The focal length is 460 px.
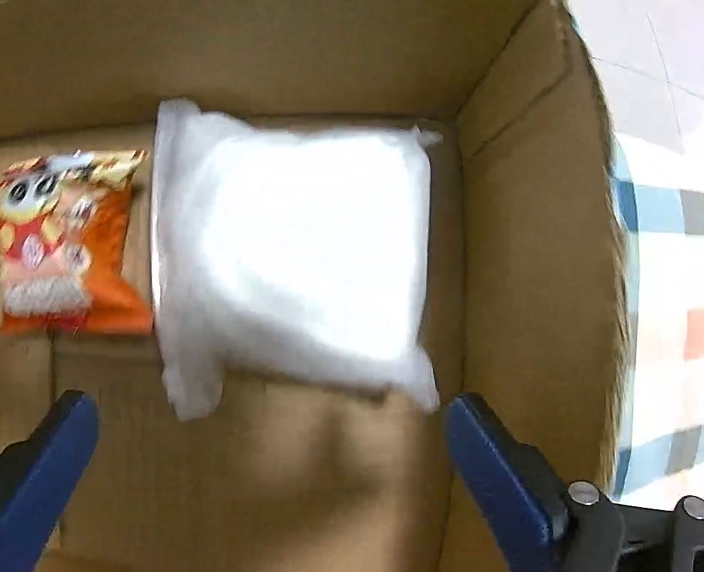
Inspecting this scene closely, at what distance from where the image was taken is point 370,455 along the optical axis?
7.96 inches

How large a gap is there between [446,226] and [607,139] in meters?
0.109

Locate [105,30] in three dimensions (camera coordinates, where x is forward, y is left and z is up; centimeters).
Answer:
(11.9, 8.0, 8.8)

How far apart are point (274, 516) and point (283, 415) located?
0.171ft

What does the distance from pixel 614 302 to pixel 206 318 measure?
12.3 centimetres

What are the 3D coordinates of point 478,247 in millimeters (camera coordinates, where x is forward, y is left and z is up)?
(187, -54, 16)

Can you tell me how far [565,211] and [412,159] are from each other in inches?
2.24

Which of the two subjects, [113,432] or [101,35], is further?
[113,432]

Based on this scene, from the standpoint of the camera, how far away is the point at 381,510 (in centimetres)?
20.1

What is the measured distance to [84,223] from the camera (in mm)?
157

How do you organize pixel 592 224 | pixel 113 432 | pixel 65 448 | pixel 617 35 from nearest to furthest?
pixel 65 448 < pixel 592 224 < pixel 113 432 < pixel 617 35

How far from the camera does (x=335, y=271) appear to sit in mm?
142

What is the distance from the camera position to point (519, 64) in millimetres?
132

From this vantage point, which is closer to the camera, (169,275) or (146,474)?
(169,275)

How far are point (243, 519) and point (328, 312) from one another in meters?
0.126

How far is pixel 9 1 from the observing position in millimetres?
92

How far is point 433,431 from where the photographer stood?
0.671ft

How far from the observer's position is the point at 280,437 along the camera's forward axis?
20.0 cm

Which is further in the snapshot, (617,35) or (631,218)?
(617,35)

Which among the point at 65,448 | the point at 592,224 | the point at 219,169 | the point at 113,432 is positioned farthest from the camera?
the point at 113,432

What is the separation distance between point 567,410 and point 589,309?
0.030 m

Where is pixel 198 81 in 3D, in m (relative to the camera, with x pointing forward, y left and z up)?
(0.159, 0.059, 0.082)

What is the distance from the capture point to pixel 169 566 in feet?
0.625
